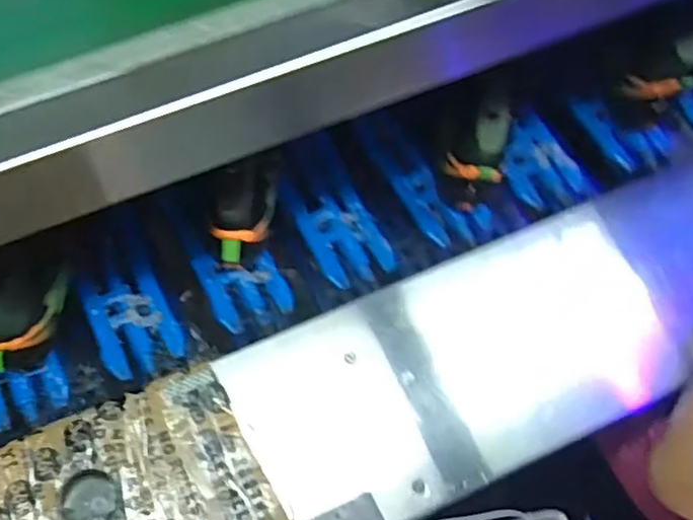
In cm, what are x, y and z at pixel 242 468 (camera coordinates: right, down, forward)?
(-10.6, 21.4, 66.7)

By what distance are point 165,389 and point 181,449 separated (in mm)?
65

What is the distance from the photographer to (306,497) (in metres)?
0.686

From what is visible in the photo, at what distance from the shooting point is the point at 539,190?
0.934 meters

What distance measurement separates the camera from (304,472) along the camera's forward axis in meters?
0.702

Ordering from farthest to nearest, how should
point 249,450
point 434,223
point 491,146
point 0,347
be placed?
point 434,223
point 491,146
point 249,450
point 0,347

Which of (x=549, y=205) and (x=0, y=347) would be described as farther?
(x=549, y=205)

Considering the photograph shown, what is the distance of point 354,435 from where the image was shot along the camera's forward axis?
72.4cm

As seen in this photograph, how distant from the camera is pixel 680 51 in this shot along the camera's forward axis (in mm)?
904

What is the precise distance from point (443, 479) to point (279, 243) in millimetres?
490

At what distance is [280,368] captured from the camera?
733 mm

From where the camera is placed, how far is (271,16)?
43.4 cm

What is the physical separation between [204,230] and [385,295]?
0.224m

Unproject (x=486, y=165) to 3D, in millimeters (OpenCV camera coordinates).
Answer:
(149, -102, 793)

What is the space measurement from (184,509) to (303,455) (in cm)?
14.0

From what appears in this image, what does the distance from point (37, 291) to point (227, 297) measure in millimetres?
219

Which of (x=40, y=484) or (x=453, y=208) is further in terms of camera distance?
(x=453, y=208)

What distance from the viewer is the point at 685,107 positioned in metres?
1.065

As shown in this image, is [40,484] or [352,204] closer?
[40,484]

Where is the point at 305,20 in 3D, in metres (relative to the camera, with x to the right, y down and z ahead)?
(-0.028, -0.149, 0.438)

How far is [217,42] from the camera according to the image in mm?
413

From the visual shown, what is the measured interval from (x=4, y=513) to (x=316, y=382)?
0.350 m

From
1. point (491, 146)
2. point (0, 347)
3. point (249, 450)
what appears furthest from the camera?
point (491, 146)
